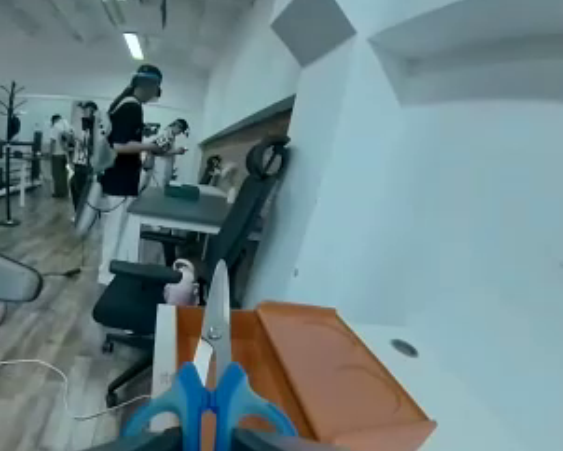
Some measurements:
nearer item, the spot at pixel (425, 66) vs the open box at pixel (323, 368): the open box at pixel (323, 368)
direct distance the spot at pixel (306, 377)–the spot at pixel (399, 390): 4.9 inches
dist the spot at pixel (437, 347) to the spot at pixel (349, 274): 15.9 inches
